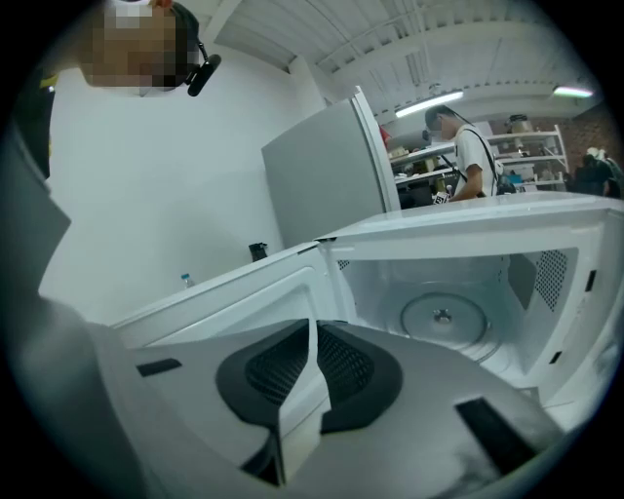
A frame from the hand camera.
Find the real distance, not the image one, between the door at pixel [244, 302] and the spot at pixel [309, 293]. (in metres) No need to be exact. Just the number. 0.08
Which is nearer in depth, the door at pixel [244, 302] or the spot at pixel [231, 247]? door at pixel [244, 302]
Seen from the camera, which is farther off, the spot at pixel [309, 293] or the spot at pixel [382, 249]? spot at pixel [309, 293]
